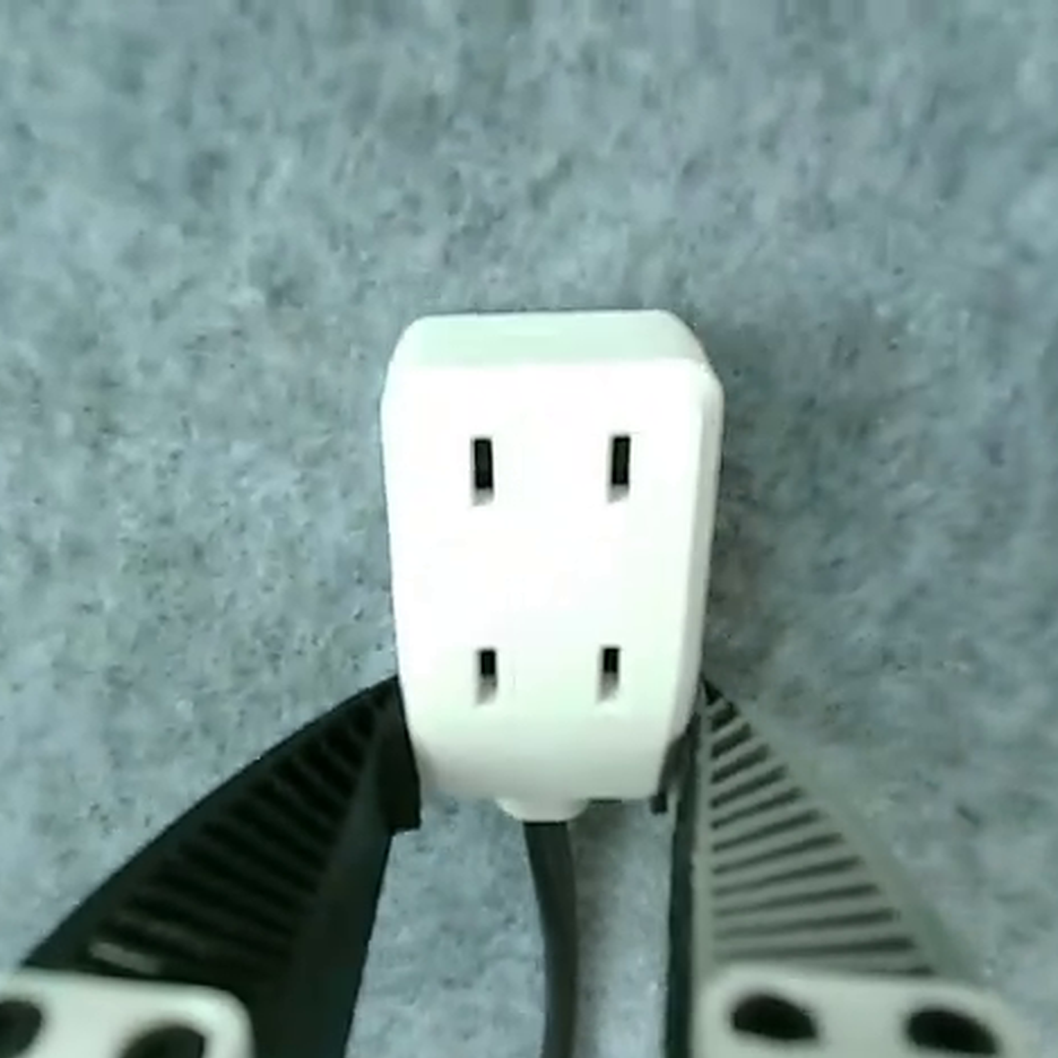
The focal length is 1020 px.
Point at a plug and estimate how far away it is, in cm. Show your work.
Pixel: (550, 439)
Edges: (392, 566), (706, 566)
Apparent size = 706 - 392 = 314 px
Actual size ≈ 3.2 cm
Distance from the camera = focal length * actual size / apparent size = 1020 * 3.2 / 314 = 10.4 cm
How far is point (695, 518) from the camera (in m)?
0.099
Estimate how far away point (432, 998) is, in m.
0.155
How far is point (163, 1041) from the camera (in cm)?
7.6
